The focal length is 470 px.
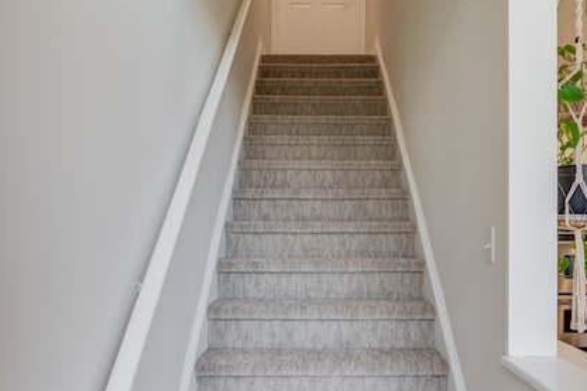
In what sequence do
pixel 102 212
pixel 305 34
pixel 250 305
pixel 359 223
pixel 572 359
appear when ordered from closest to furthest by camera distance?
1. pixel 102 212
2. pixel 572 359
3. pixel 250 305
4. pixel 359 223
5. pixel 305 34

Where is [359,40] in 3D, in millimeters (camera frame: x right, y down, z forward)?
(723, -1667, 5160)

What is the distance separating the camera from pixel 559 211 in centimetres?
123

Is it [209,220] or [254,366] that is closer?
[254,366]

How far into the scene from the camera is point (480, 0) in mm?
1553

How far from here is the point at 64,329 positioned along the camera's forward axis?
96cm

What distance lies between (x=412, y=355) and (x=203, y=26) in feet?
5.64

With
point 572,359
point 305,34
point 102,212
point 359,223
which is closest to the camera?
point 102,212

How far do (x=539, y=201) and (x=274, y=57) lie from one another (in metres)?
3.59

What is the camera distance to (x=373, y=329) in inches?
82.1

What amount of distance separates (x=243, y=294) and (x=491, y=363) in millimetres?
1277

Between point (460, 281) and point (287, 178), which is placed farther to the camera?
point (287, 178)

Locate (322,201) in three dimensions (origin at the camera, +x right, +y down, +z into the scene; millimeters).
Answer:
(176, 38, 2749)

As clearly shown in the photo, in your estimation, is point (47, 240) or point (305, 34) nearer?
point (47, 240)

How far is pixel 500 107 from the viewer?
1349 millimetres

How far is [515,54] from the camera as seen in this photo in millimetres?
1298

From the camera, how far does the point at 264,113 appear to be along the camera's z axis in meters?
3.55

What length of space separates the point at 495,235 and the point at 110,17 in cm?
120

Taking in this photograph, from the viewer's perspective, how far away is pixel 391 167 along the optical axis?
2.90 m

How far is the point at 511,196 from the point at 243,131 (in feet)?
7.01

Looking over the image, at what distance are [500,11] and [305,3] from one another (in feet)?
13.6

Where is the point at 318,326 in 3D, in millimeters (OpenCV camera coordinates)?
(117, 610, 2109)

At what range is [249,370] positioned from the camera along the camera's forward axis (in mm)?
1877
